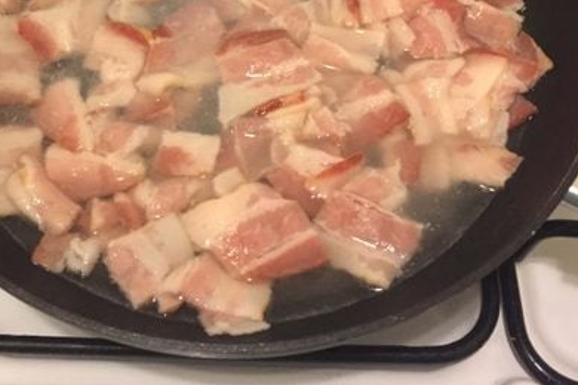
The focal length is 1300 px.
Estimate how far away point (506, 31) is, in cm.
59.2
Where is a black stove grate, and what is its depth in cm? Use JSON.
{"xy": [132, 353], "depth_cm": 49.6}
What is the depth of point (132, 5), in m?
0.617
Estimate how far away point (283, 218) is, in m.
0.530
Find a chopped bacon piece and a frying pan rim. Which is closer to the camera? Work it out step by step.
Chopped bacon piece: pixel (255, 234), depth ≈ 52.7 cm
Frying pan rim: pixel (240, 347), depth ≈ 46.7 cm
Depths: 46.7 < 52.7
Closer: frying pan rim
